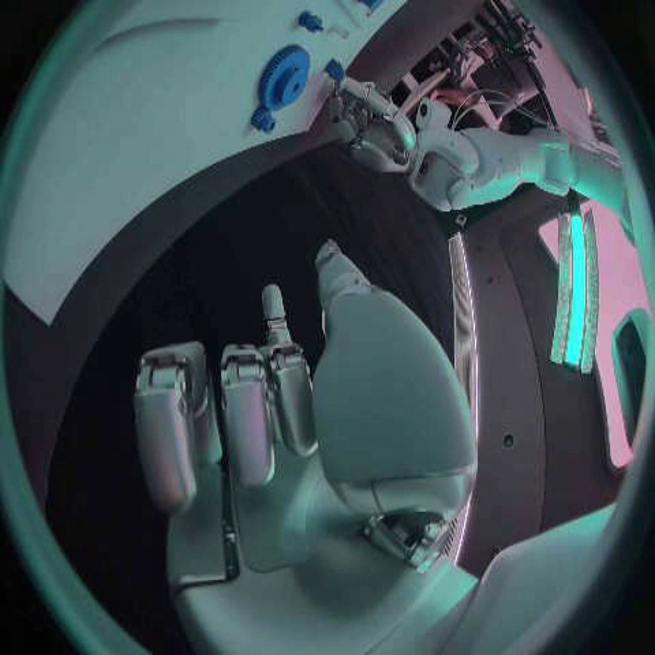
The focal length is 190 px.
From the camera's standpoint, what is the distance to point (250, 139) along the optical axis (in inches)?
6.01

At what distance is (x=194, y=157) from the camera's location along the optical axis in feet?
0.348

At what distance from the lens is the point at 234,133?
0.125m

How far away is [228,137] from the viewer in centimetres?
12.3

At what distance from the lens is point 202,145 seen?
0.343ft
